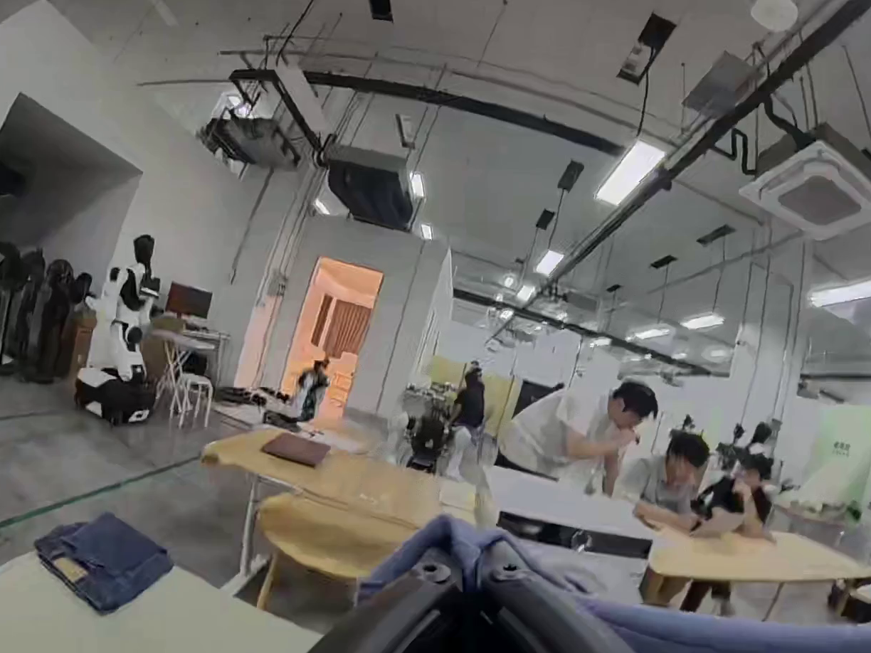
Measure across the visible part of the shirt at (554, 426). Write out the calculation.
Physical size ≈ 42.5 cm
Edges: (547, 394), (565, 468)
Size in the image = √((565 - 547)² + (468 - 394)²) = 76 px
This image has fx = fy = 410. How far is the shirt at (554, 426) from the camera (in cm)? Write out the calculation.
Depth = focal length × physical size / size in the image = 410 × 42.5 / 76 = 229.3 cm
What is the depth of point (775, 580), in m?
1.206
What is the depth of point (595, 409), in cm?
206.9
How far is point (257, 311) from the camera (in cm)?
545.1
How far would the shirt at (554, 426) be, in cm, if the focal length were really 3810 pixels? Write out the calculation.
Depth = focal length × physical size / size in the image = 3810 × 42.5 / 76 = 2130.6 cm
